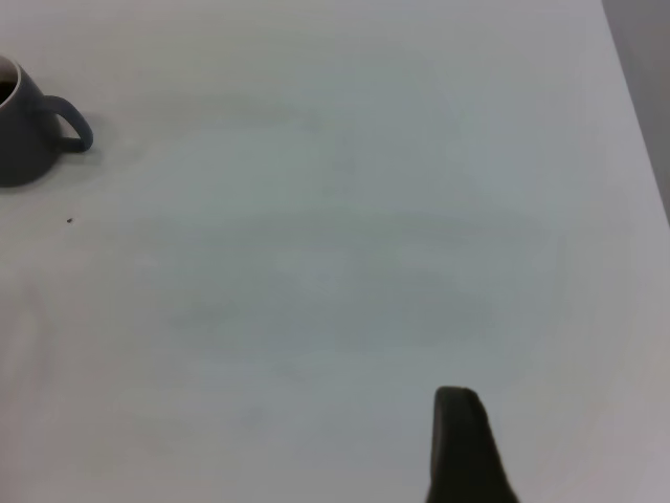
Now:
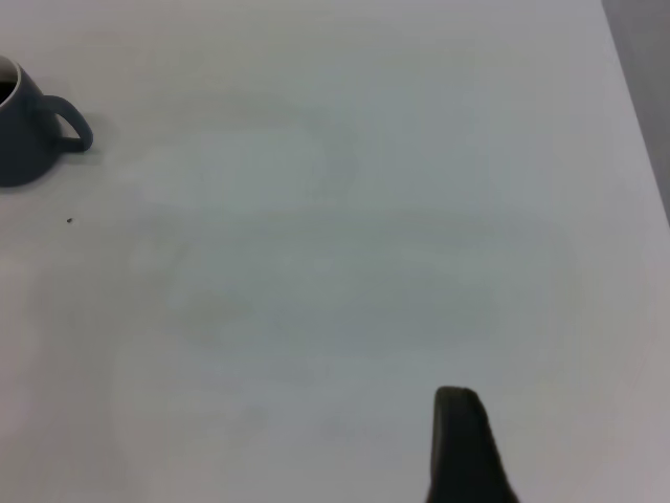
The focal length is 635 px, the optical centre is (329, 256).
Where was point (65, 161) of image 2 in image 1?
[65, 162]
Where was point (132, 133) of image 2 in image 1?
[132, 133]
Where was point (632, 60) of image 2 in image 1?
[632, 60]
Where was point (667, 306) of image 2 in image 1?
[666, 306]
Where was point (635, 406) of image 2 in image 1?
[634, 405]
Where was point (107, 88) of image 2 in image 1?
[107, 88]
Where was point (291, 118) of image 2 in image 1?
[291, 119]
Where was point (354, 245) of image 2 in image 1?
[353, 245]
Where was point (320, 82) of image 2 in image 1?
[320, 82]
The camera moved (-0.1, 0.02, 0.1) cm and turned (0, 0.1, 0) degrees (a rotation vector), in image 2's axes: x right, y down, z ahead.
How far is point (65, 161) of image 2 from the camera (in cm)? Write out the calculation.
In image 1: (65, 162)
Lens distortion: small
Without the rotation = (65, 162) rotated by (0, -0.1, 0) degrees = (64, 162)
Parallax in x = 64 - 65 = -1 px, too small to triangulate
Depth ~ 57.6 cm
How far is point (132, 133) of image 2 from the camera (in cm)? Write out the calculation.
In image 1: (132, 133)
Lens distortion: small
Without the rotation = (132, 133) rotated by (0, -0.1, 0) degrees = (131, 133)
Parallax in x = 131 - 132 = -1 px, too small to triangulate
Depth ~ 59.2 cm
